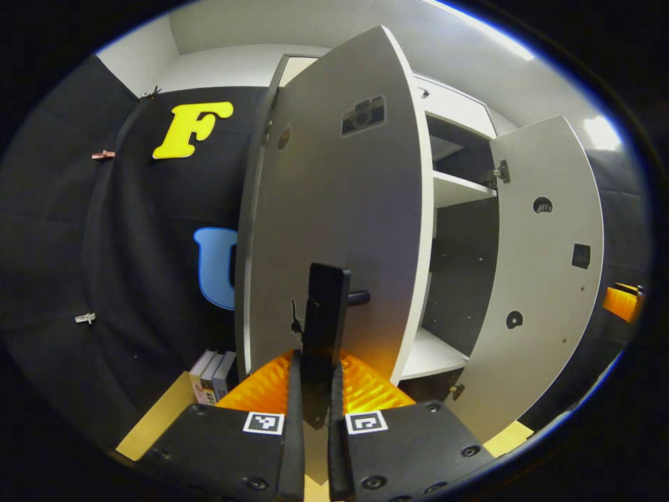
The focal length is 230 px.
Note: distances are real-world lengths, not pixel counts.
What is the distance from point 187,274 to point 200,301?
0.088 m

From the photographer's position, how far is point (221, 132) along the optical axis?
0.482m

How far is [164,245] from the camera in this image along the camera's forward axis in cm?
46.3

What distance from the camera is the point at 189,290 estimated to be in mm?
482

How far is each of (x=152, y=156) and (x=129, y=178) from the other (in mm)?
107

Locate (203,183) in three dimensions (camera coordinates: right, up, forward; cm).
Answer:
(-33.3, 20.3, 47.8)

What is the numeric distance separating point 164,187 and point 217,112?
303 mm

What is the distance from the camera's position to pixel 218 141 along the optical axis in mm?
482

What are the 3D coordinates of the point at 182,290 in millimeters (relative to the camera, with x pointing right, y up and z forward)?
(-396, -117, 477)

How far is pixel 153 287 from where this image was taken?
457 mm

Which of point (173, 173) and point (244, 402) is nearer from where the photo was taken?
point (244, 402)

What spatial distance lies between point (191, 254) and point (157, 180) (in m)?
0.275

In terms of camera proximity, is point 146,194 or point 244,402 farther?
point 146,194

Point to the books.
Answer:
(208,376)

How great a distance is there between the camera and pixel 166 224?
1.516ft

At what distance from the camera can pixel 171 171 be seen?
458mm

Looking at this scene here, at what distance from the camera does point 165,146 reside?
0.450m
